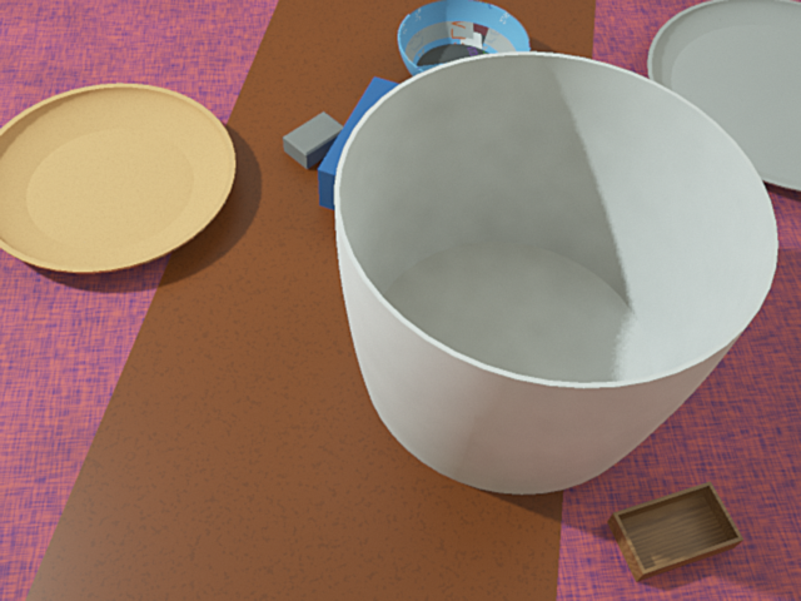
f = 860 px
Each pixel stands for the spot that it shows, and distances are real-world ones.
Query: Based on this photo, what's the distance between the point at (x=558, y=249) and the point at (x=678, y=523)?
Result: about 8 inches
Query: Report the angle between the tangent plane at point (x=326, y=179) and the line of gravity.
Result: about 1°
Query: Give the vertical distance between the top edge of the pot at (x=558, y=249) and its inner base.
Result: about 6 inches
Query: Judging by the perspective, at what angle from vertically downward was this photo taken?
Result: about 35°
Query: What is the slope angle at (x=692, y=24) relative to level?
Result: about 30°
